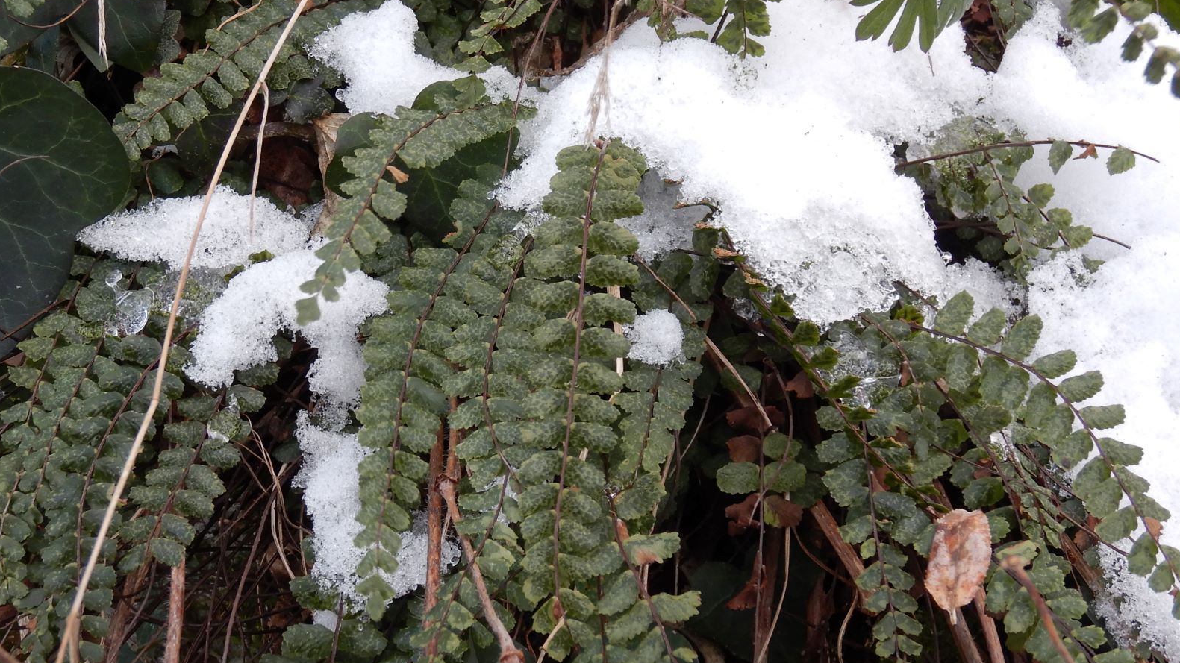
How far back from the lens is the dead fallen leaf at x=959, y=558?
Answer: Roughly 15.2 cm.
